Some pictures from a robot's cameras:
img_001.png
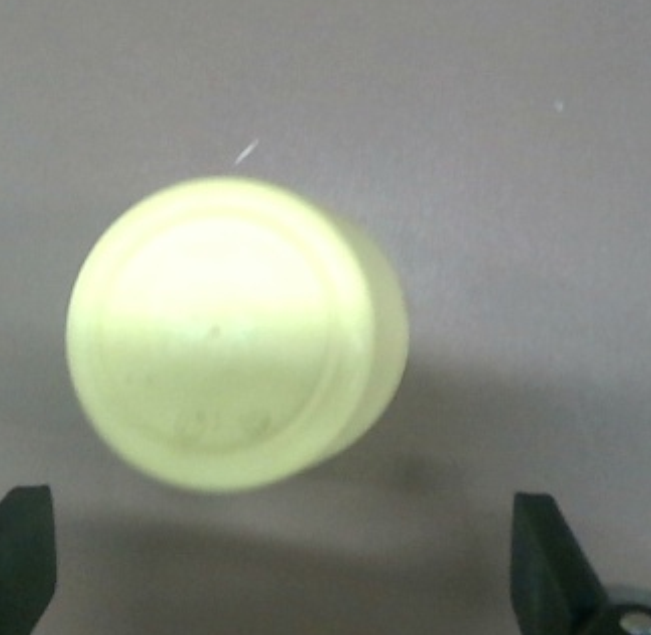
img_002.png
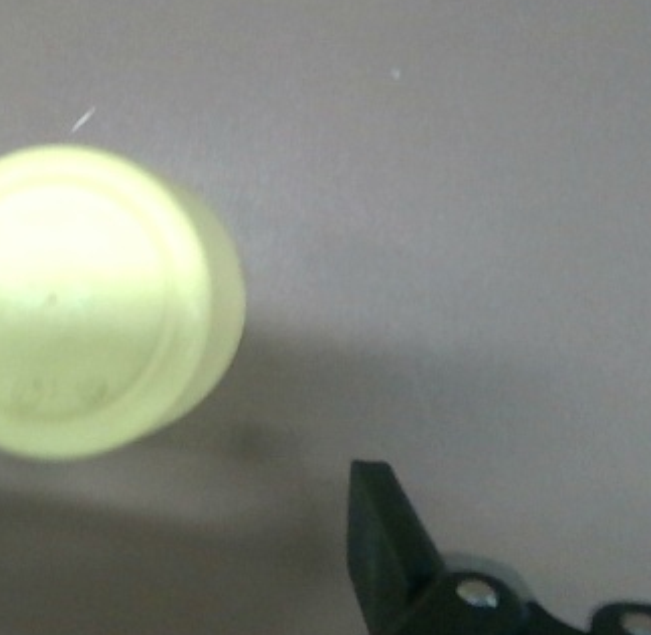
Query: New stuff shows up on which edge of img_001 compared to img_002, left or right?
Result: Left.
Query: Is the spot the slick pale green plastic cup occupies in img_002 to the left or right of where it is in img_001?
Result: Left.
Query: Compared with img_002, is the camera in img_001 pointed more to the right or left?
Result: Left.
